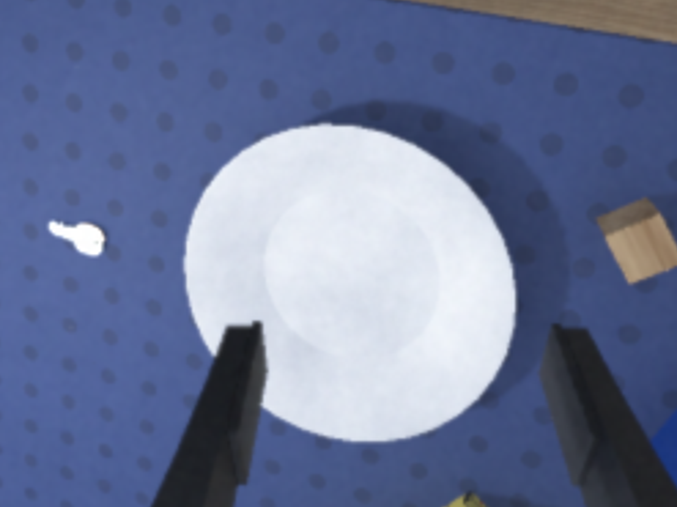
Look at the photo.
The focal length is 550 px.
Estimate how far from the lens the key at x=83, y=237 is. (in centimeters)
37.6 cm
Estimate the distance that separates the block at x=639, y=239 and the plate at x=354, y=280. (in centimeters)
15.4 cm
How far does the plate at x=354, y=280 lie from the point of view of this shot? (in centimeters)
33.2 cm
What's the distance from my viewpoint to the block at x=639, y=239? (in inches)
10.1 in
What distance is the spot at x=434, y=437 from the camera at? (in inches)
14.3 in
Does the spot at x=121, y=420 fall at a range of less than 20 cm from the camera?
No
